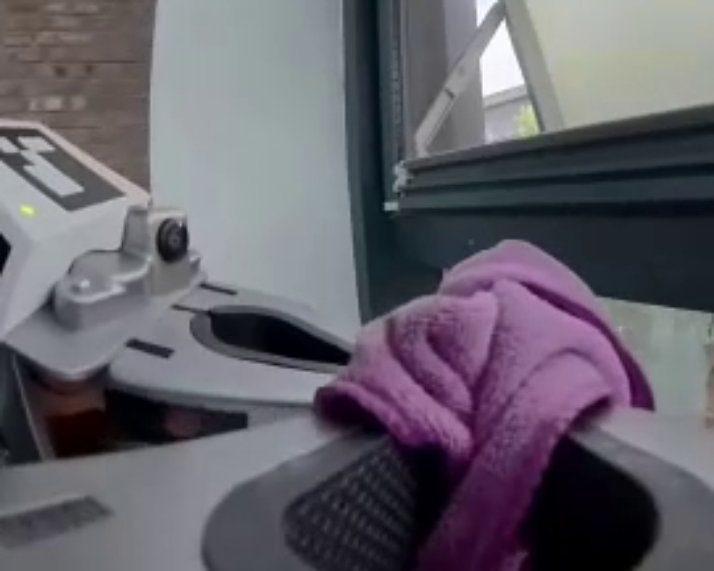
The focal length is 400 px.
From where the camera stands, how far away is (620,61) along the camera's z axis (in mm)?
384

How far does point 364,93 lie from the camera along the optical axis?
48.4 cm

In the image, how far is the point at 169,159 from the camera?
45.9cm

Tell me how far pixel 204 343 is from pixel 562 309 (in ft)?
0.40

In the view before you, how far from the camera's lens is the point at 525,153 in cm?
31.6

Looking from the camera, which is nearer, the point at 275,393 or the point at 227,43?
the point at 275,393

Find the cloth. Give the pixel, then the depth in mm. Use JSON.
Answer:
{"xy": [480, 411], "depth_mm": 86}

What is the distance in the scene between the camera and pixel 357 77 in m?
0.48

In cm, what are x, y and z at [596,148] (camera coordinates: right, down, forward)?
(17.6, -9.8, 24.5)

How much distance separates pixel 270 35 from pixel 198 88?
112mm

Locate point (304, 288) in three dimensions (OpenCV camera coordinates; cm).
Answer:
(-7.0, 0.4, 55.5)

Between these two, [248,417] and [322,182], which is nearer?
[248,417]

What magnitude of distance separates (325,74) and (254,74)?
0.09 meters

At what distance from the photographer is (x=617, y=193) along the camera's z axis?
0.774 ft

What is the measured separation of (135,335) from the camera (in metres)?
0.14

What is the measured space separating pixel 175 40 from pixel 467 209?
0.40m

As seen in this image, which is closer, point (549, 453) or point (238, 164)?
point (549, 453)

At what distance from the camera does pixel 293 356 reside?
7.10 inches
